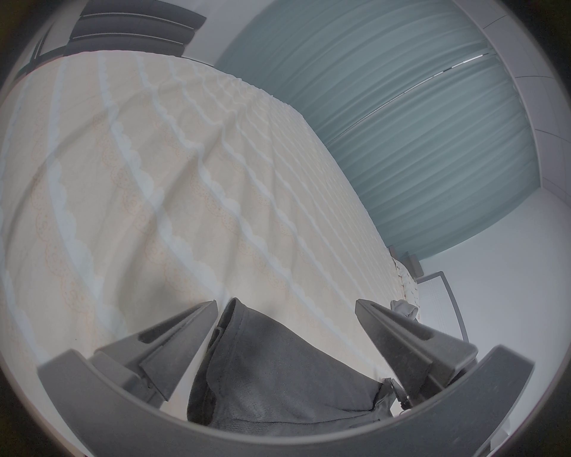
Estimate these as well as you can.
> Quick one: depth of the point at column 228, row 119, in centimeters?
About 24.4 cm from the camera.
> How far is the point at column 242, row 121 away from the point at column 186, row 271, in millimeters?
Roughly 314 mm in a straight line.
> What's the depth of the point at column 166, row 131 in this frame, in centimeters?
Close to 13.5 cm.
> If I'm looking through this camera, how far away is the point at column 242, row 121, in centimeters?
Around 28.3 cm.
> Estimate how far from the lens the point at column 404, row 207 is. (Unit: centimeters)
Looks like 131.9 cm.
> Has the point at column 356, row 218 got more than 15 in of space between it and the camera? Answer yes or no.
yes
